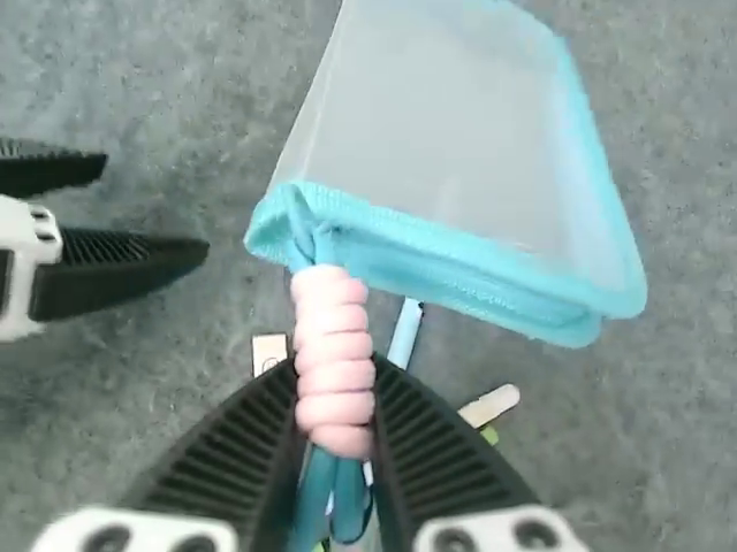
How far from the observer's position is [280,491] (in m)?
0.093

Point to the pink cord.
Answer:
(332, 346)

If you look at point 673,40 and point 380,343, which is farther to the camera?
point 673,40

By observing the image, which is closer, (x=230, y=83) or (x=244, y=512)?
(x=244, y=512)

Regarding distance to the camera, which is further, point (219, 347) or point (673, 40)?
point (673, 40)

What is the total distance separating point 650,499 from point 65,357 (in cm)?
30.4

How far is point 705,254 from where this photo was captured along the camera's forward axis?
12.10 inches

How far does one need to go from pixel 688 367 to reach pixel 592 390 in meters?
0.061

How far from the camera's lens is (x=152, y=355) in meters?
0.249

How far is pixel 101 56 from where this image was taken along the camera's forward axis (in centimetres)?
26.3

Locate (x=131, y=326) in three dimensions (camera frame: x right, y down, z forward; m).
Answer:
(-0.118, 0.024, 0.249)

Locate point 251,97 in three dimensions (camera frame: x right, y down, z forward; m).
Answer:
(-0.067, -0.094, 0.272)

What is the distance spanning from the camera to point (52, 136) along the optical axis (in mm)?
254

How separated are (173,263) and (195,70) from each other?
4.99 inches

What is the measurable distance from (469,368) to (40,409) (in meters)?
0.206

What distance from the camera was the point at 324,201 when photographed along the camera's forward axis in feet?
0.404

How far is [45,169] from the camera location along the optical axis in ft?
0.664

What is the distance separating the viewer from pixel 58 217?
0.250 m

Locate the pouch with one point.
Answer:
[461, 173]
